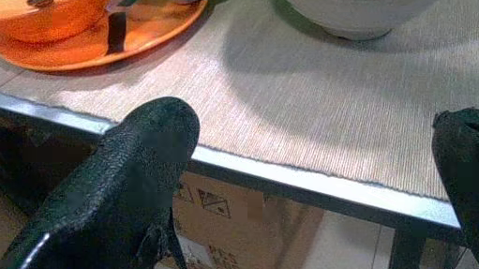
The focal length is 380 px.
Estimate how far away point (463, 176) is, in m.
0.083
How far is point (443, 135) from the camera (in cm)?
9.2
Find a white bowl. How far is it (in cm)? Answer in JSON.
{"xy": [351, 17], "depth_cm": 25.0}
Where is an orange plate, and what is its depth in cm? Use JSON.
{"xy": [156, 19], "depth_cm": 35.3}
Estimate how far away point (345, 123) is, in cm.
24.0
